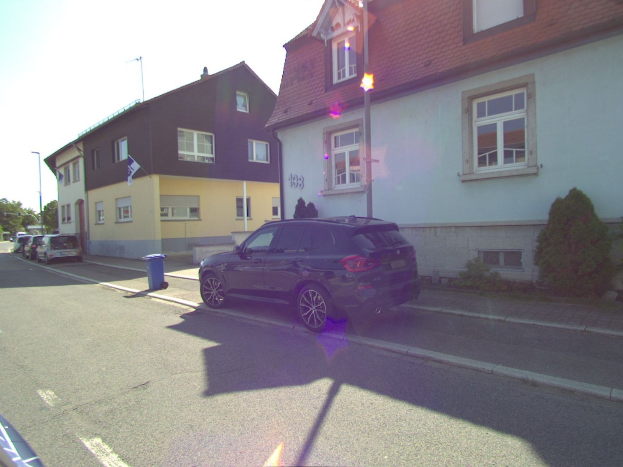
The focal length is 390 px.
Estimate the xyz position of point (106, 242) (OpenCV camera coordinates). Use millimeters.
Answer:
(-12148, 500, 22956)

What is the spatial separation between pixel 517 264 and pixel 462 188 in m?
1.92

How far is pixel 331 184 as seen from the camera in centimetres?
1136

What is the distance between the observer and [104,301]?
366 inches

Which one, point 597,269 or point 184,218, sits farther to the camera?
point 184,218

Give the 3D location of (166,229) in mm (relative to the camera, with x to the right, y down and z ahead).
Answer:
(-7827, -212, 20834)

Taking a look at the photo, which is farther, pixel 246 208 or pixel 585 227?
pixel 246 208

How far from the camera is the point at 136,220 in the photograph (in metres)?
20.2

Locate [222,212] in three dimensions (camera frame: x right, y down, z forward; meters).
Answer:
(-5.22, -1.18, 22.70)

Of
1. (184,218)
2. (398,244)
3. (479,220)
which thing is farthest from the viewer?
(184,218)

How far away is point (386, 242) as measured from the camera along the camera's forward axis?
5.60 meters

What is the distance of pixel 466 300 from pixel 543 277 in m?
1.54

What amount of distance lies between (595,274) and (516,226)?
5.29 ft

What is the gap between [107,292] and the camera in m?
10.7

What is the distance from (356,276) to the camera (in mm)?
5249

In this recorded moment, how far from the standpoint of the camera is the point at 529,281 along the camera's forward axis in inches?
307

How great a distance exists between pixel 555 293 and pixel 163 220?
18683mm

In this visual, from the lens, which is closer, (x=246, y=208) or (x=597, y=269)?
(x=597, y=269)

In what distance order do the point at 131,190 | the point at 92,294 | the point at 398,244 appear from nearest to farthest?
the point at 398,244 < the point at 92,294 < the point at 131,190

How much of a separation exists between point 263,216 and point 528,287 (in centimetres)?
1830

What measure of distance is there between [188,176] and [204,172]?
0.88 metres

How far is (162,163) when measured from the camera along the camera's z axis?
19.1m

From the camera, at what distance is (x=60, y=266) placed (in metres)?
19.1
